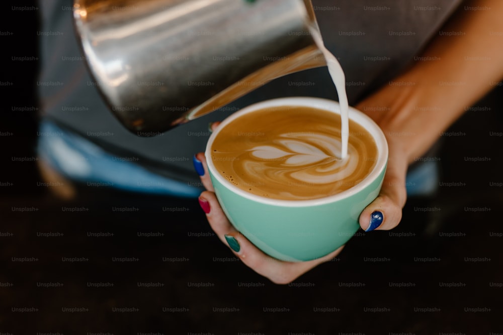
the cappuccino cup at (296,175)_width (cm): 10.9
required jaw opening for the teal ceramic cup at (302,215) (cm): 9.9
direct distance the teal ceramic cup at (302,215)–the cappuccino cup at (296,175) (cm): 4.1
